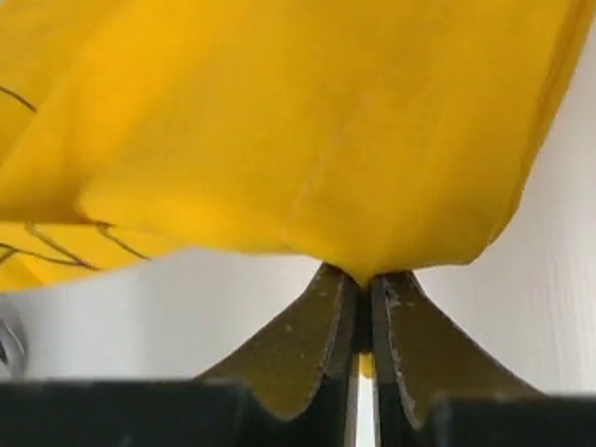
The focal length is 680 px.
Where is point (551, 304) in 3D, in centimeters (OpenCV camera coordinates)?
(15.1, 4.9, 39.5)

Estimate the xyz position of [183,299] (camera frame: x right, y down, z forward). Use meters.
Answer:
(-0.088, 0.058, 0.554)

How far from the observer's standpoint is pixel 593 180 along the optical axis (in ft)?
1.227

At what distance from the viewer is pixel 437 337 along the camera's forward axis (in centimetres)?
9.0

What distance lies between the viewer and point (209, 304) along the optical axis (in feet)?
1.769

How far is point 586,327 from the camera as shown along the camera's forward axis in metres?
0.385

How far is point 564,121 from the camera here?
38.0cm

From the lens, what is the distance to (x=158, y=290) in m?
0.569

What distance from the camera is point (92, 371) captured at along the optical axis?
61.9 centimetres

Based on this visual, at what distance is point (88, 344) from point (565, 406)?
62.2 centimetres

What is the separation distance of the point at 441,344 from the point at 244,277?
43.6cm

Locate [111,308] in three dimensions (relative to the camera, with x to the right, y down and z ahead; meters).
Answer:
(-0.154, 0.069, 0.599)

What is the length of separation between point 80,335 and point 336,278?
55.0cm

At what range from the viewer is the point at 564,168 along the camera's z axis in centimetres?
38.3

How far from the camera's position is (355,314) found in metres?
0.103

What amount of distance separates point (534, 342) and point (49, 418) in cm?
40.4
